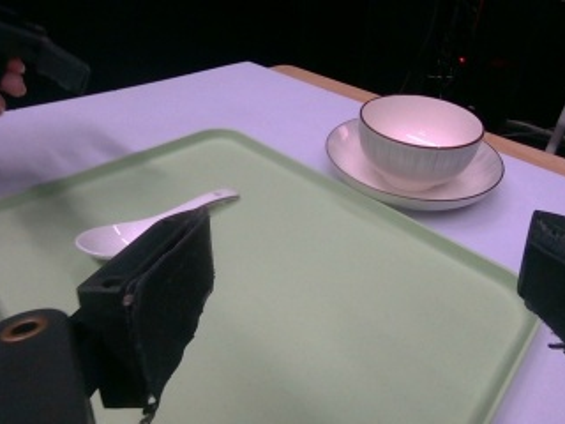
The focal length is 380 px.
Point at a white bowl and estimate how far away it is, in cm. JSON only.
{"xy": [421, 133], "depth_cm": 39.1}
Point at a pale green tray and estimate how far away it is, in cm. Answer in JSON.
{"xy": [368, 325], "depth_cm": 25.0}
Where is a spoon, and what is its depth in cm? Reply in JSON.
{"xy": [103, 241], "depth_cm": 27.5}
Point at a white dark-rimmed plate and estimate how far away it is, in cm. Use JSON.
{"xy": [475, 182], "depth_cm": 37.2}
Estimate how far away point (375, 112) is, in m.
0.375
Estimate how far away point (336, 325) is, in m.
0.248
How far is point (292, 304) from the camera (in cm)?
26.0
